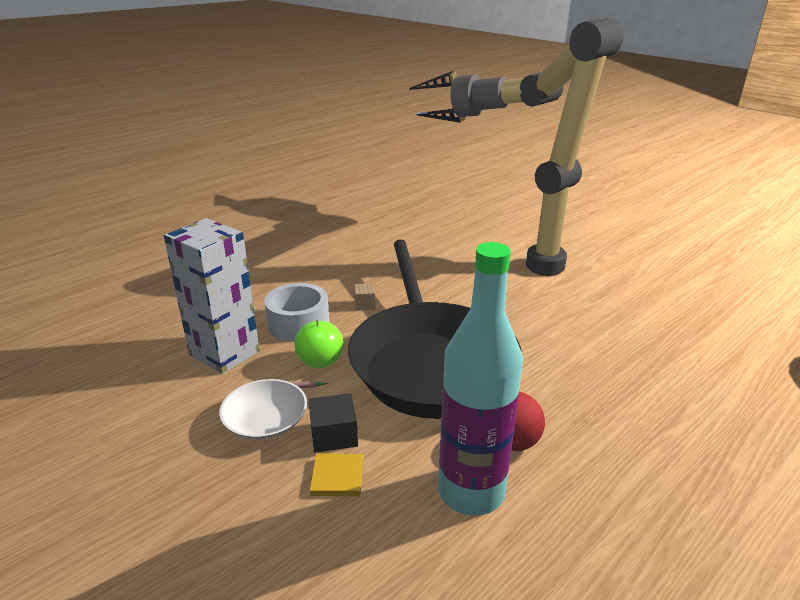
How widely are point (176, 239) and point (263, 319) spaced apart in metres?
0.24

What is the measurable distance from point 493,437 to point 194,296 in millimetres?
451

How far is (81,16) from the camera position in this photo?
422.2 cm

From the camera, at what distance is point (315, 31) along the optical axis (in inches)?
144.65

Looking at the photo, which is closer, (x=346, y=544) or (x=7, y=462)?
(x=346, y=544)

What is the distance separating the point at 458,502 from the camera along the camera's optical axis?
2.182 feet

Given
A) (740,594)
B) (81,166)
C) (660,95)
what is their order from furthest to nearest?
(660,95) > (81,166) > (740,594)

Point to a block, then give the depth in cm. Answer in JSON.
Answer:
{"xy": [333, 422], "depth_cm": 73.3}

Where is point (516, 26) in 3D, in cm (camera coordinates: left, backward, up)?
(-66.4, -353.2, 155.9)

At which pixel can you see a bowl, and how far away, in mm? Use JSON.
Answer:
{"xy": [263, 408], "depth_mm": 809}

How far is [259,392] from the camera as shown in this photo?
2.698 feet

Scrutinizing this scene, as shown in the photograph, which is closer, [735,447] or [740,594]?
[740,594]

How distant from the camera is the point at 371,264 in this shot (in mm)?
1161

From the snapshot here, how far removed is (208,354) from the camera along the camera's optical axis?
877mm

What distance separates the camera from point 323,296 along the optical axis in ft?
3.17

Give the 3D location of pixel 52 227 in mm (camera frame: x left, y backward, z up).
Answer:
(727, -1297, 152)

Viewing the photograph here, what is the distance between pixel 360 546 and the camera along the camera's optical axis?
0.64m

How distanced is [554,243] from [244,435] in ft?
2.12

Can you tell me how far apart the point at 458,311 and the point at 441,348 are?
0.07 metres
